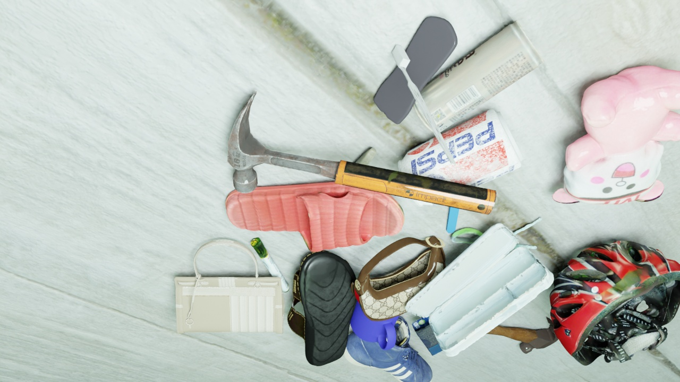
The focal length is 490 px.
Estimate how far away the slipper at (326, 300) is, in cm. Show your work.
Opposite edges: (330, 251), (313, 365)
Physical size across the view ~ 19.8 cm
Apparent size = sqrt((330 - 313)**2 + (365 - 251)**2) = 115 px
Depth = focal length * physical size / apparent size = 490 * 19.8 / 115 = 84.4 cm
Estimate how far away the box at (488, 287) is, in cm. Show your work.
Opposite edges: (414, 315), (541, 218)
Physical size across the view ~ 24.9 cm
Apparent size = sqrt((541 - 414)**2 + (315 - 218)**2) = 160 px
Depth = focal length * physical size / apparent size = 490 * 24.9 / 160 = 76.3 cm
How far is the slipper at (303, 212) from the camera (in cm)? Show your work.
Opposite edges: (231, 222), (402, 211)
Physical size across the view ~ 23.3 cm
Apparent size = sqrt((402 - 231)**2 + (222 - 211)**2) = 171 px
Depth = focal length * physical size / apparent size = 490 * 23.3 / 171 = 66.8 cm
